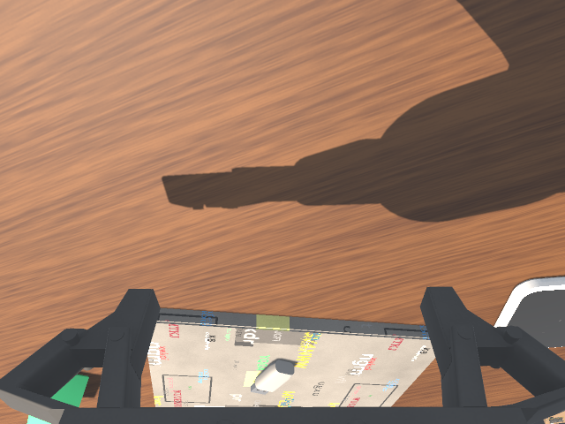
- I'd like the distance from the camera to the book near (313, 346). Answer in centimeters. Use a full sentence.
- Looking through the camera, the book near (313, 346) is about 25.6 centimeters away.
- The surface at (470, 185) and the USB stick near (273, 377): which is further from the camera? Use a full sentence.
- Between the surface at (470, 185) and the USB stick near (273, 377), the more distant from the lens is the USB stick near (273, 377).
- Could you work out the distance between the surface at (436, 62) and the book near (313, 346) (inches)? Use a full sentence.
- The estimated distance from the book near (313, 346) to the surface at (436, 62) is 7.3 inches.
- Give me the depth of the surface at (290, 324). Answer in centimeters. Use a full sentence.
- The surface at (290, 324) appears at a camera distance of 24.5 centimeters.
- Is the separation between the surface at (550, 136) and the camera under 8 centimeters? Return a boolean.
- False
